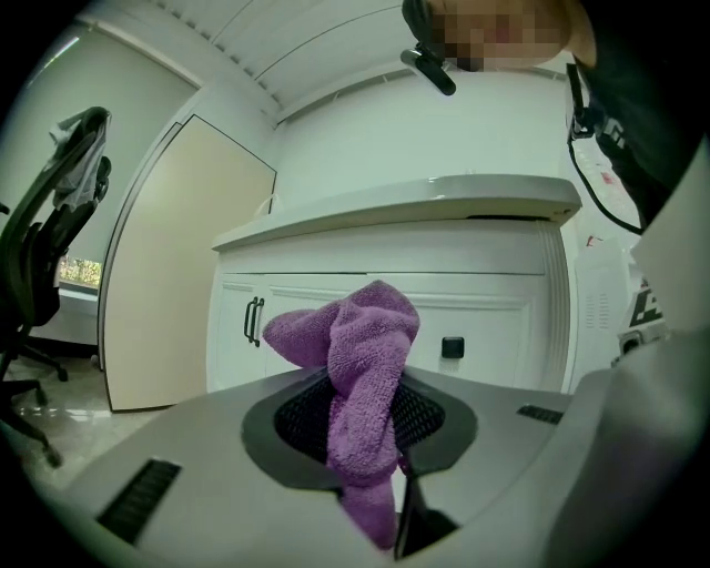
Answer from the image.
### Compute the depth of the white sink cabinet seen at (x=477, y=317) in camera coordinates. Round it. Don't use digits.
Twenty-one centimetres

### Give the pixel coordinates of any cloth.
(x=361, y=366)

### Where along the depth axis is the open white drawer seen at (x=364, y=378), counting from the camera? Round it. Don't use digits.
Open white drawer not visible

